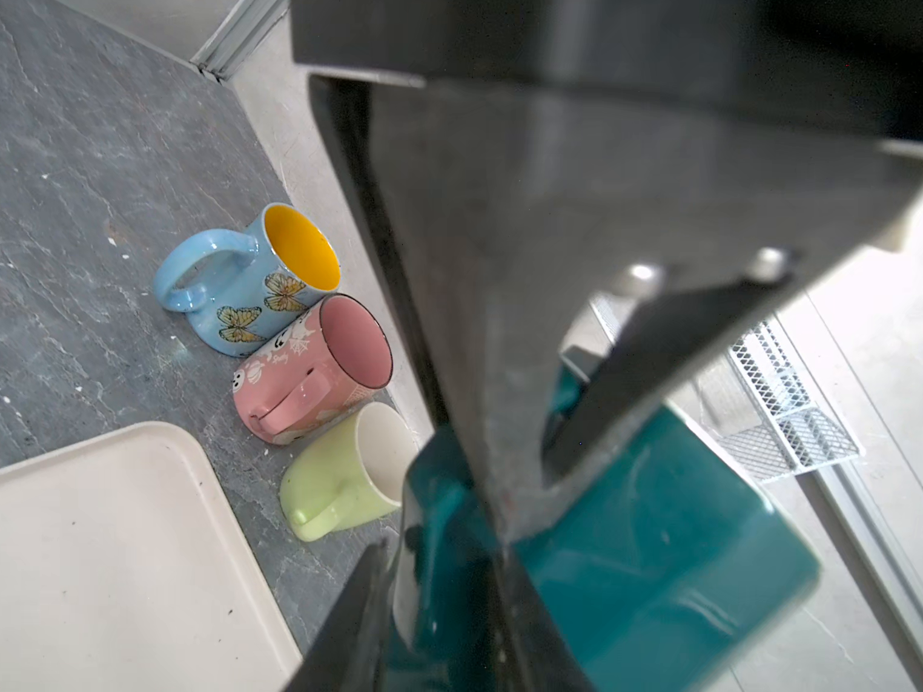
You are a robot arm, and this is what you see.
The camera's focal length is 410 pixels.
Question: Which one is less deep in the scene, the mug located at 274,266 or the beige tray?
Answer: the beige tray

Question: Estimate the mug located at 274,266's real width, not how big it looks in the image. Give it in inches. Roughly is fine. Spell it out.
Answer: four inches

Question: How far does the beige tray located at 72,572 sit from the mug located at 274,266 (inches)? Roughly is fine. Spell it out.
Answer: eight inches

